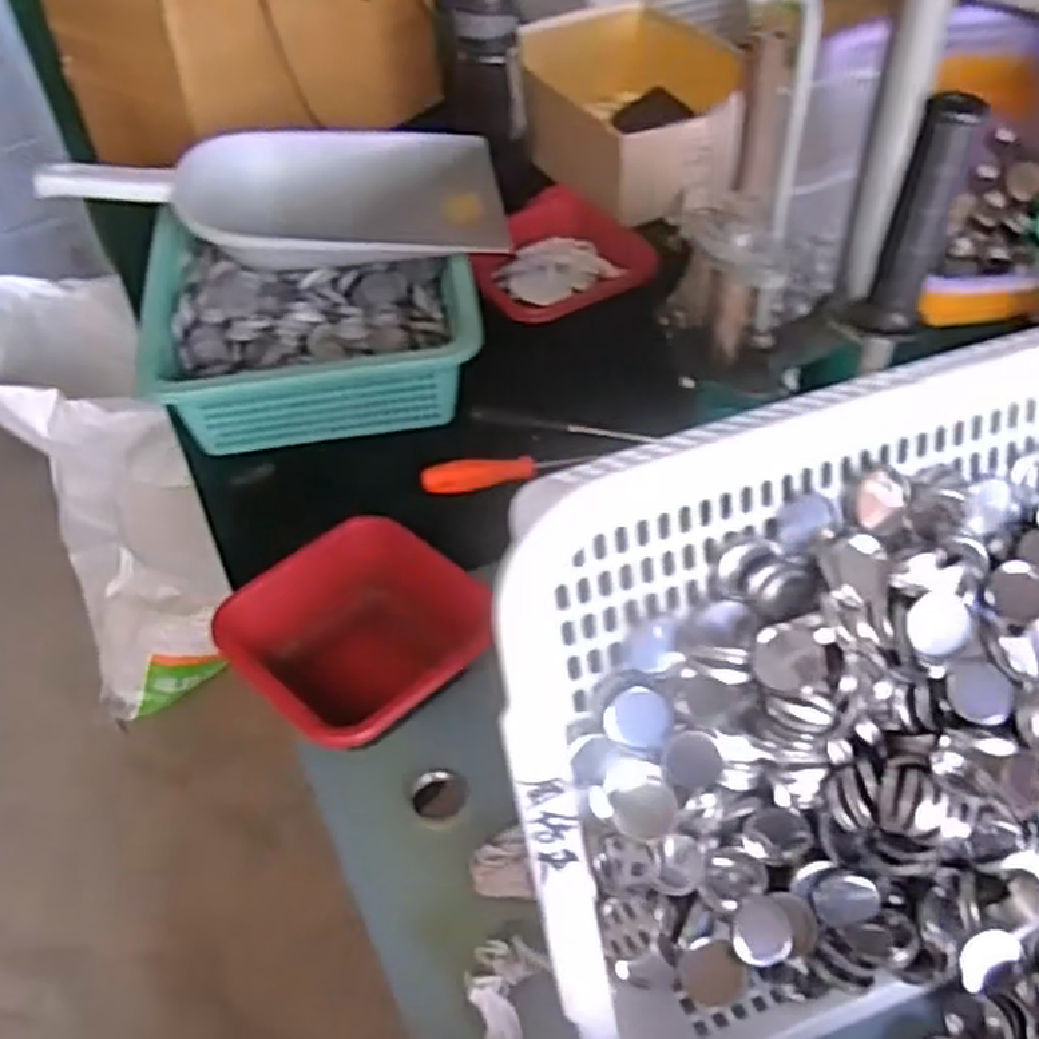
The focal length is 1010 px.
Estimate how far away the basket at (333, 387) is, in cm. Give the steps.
Opposite edges: (139, 334), (482, 334)
True size ≈ 30.4 cm
Apparent size = 482 - 139 = 343 px
Distance from the camera = focal length · true size / apparent size = 1010 · 30.4 / 343 = 89.5 cm
